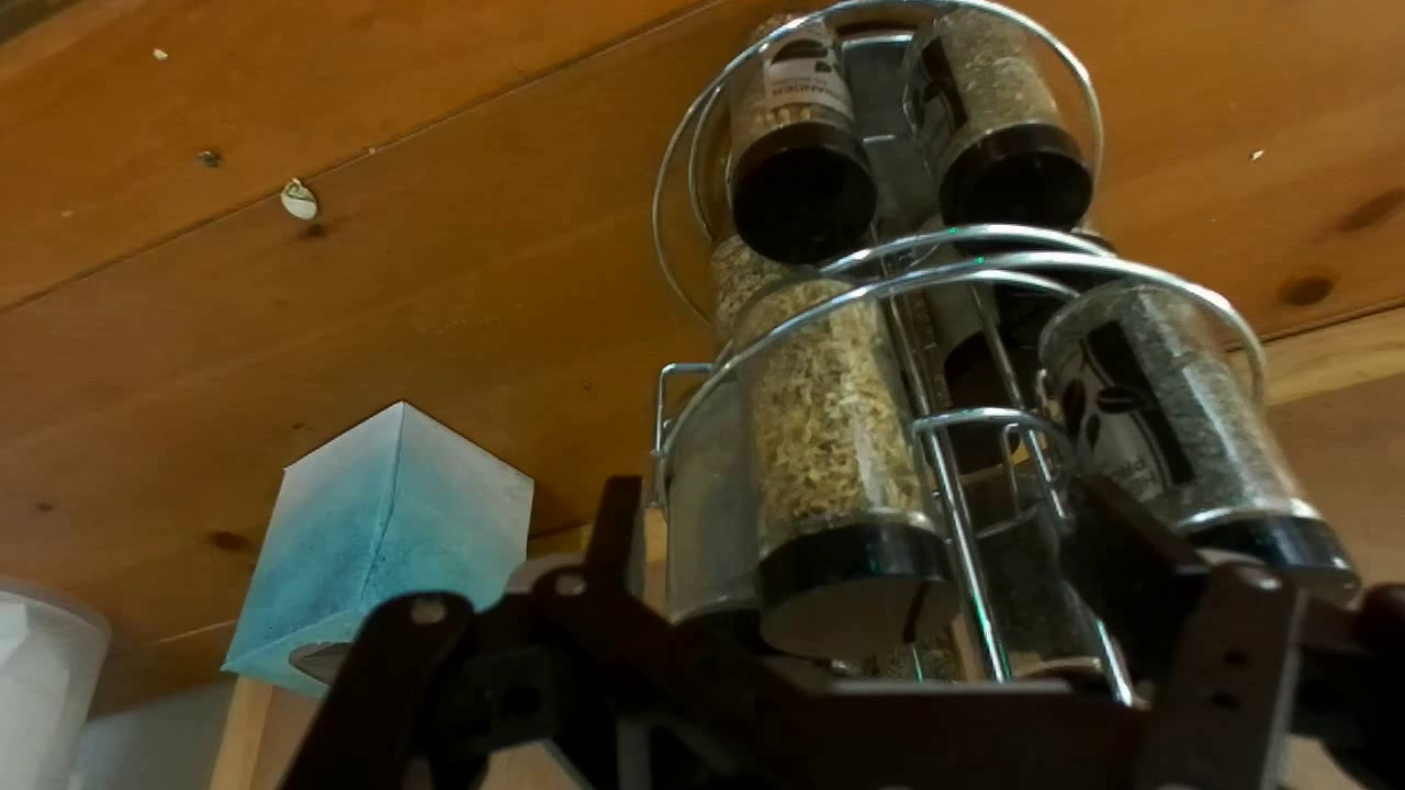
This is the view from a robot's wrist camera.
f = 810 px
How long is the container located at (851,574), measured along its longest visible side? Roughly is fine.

The actual length of the container located at (851,574) is close to 8 cm.

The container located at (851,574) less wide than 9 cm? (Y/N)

Y.

